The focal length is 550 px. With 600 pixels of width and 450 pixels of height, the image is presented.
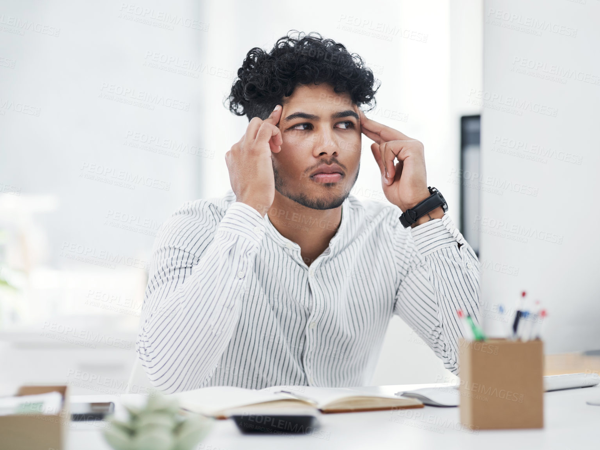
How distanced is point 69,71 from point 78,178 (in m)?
0.65

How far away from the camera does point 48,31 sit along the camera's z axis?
11.1 feet

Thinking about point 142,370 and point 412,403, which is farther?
point 142,370

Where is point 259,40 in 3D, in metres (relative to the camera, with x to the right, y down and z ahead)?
(-0.24, -1.11, 3.31)

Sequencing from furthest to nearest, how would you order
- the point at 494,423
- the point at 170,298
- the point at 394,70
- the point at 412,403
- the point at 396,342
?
the point at 394,70
the point at 396,342
the point at 170,298
the point at 412,403
the point at 494,423

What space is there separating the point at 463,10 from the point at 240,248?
2318mm

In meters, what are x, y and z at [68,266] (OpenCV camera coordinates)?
(-1.40, 0.25, 3.35)

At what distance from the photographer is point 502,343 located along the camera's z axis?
60 cm

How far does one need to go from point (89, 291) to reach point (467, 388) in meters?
3.09

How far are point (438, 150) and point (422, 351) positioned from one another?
1.56 meters

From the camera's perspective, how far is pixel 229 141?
3.39 meters

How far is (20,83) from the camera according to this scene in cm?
336

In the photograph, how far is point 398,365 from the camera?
1.55 m

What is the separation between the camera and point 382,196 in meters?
2.78

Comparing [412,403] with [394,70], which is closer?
[412,403]

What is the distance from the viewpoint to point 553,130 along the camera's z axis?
2.32ft

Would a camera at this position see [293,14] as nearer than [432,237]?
No

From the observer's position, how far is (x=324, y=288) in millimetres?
1276

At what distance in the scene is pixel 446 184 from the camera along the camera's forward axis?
2.86 meters

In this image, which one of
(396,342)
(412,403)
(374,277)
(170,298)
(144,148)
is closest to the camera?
(412,403)

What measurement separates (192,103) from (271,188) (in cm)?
258

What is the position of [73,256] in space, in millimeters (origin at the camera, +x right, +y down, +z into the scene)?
(-1377, 188, 3352)

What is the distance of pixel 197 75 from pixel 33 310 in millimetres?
1758
